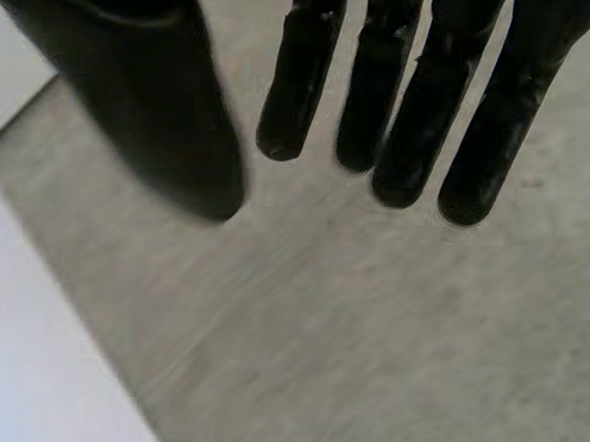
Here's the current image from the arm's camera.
Is the point at (x=293, y=380) less than 0.4 m away from where the picture was taken?
=> no
Which has the larger distance to the camera, the point at (x=163, y=398) or the point at (x=576, y=352)?
=> point at (x=163, y=398)
How distant is the point at (x=293, y=380) from the point at (x=412, y=322)? [m] Number only.
=> 0.165
How far back from the lens is the point at (x=412, y=322)? [m] Number only.
=> 0.559
What's the camera depth reading for the point at (x=446, y=316)? [m] Number only.
=> 0.548
How much distance lies between the point at (x=512, y=209) and the point at (x=446, y=316), point to point? [m] Number only.
=> 0.154
What's the range from the camera to the point at (x=512, y=209)? [m] Number only.
=> 0.558
